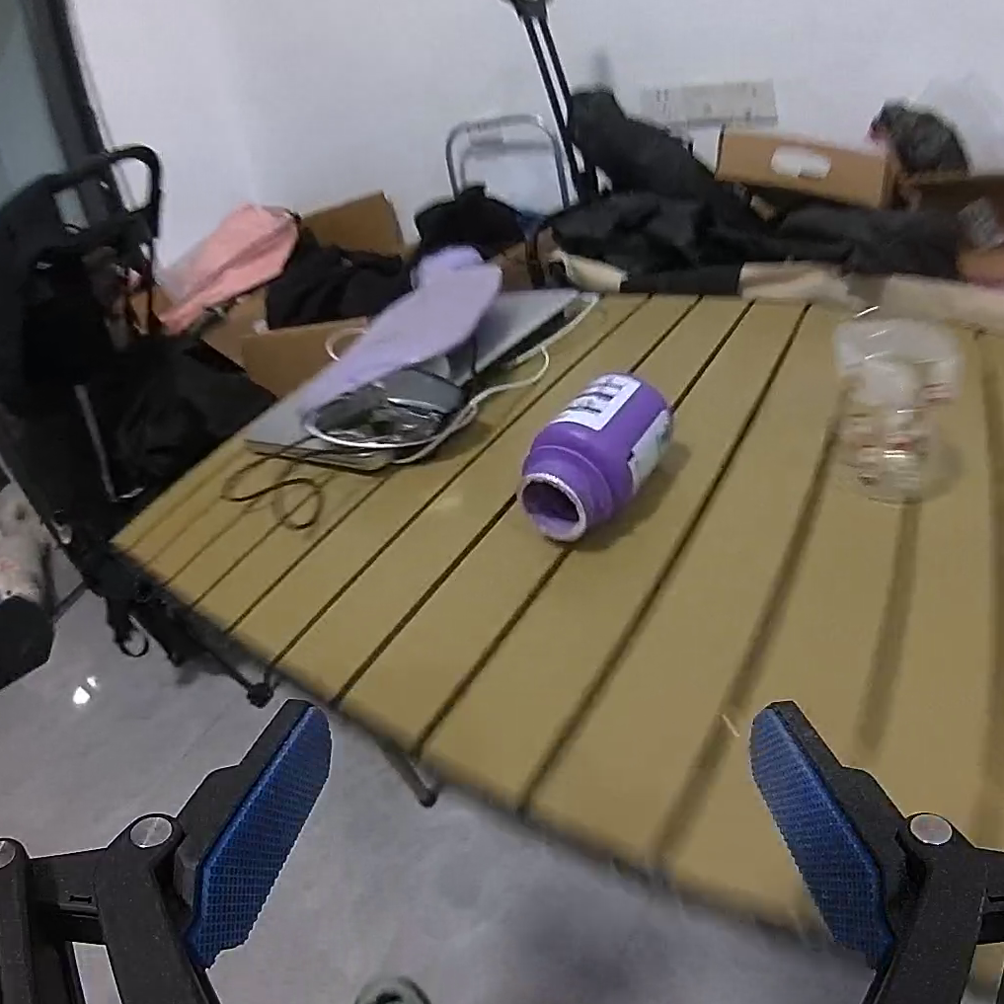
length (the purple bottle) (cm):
10.8
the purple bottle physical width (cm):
6.2
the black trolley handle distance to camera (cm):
73.9
